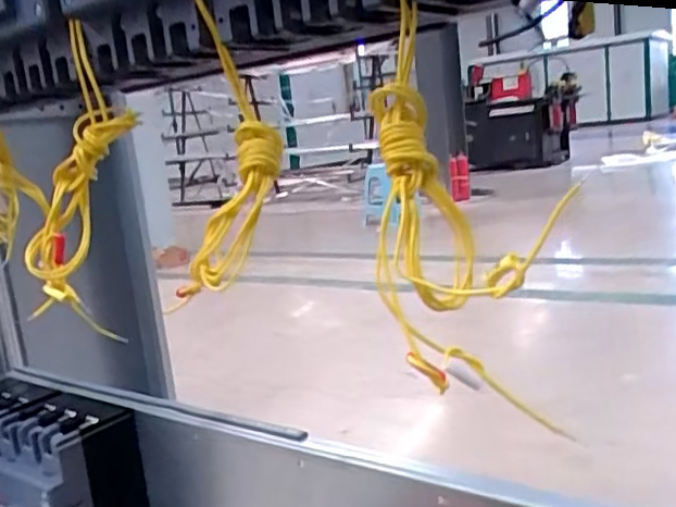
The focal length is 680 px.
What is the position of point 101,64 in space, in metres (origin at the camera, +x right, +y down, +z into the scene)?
(-0.108, -0.086, 0.311)

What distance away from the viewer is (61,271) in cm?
31.1

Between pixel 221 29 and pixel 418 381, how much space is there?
2.164 meters

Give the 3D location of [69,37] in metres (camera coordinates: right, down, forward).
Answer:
(-0.125, -0.100, 0.318)

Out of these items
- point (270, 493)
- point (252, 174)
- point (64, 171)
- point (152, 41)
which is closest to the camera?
point (252, 174)

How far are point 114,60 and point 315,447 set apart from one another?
0.711 ft

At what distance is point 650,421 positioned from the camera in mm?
1639

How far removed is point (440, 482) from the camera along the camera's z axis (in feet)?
1.036

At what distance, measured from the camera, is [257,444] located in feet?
1.270

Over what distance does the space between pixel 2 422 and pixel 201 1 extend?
325mm

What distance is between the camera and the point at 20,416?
458mm

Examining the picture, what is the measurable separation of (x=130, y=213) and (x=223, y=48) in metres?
0.430

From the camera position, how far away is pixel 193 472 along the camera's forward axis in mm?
429

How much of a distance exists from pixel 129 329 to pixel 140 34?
1.614 ft

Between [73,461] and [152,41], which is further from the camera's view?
[73,461]

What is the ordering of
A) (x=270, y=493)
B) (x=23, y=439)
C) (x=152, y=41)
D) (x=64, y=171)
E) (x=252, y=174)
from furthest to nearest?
(x=23, y=439) → (x=270, y=493) → (x=64, y=171) → (x=152, y=41) → (x=252, y=174)

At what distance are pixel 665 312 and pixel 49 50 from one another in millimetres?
2563

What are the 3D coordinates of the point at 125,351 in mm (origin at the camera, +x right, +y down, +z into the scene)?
(-229, 106, 737)

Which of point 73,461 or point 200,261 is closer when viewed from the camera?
point 200,261

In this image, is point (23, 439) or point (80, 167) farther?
point (23, 439)

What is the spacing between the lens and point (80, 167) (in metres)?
0.312

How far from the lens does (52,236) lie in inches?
12.10

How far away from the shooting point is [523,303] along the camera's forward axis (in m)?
2.816
